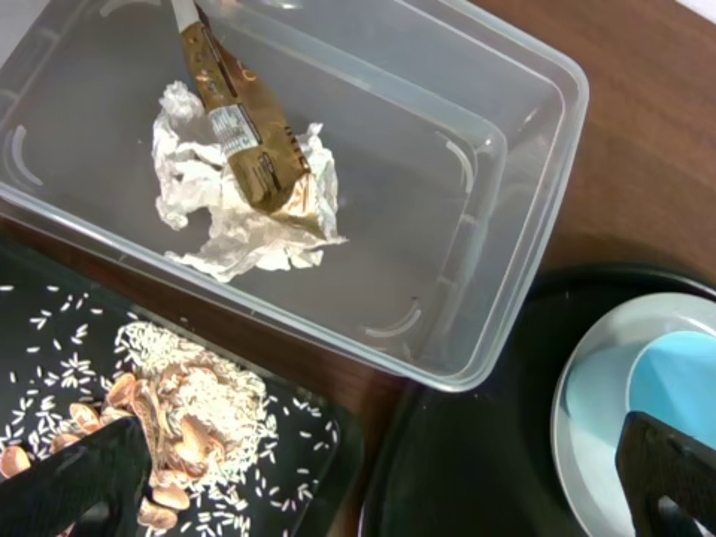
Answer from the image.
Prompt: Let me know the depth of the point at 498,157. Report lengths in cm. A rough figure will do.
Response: It's 34cm away.

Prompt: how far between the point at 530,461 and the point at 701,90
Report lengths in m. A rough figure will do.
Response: I'd say 0.34m.

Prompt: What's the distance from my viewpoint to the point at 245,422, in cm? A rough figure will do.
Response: The depth is 29cm.

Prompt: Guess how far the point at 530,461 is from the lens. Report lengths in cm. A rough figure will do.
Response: Estimated at 31cm.

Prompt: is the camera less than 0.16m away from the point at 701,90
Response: No.

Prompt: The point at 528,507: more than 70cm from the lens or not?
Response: No.

